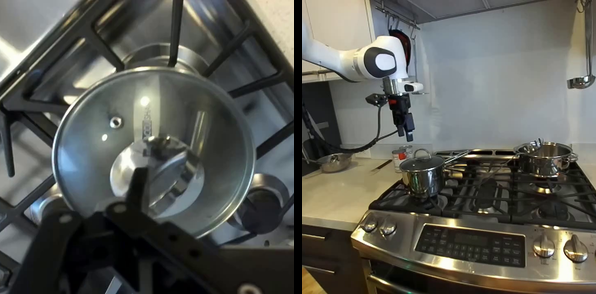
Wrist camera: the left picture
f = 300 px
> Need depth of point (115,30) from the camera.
about 35.8 centimeters
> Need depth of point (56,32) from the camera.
about 31.8 centimeters
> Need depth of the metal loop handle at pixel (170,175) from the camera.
about 22.6 centimeters
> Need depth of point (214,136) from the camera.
about 24.5 centimeters
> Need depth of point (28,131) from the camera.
about 41.0 centimeters
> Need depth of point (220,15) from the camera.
about 33.6 centimeters
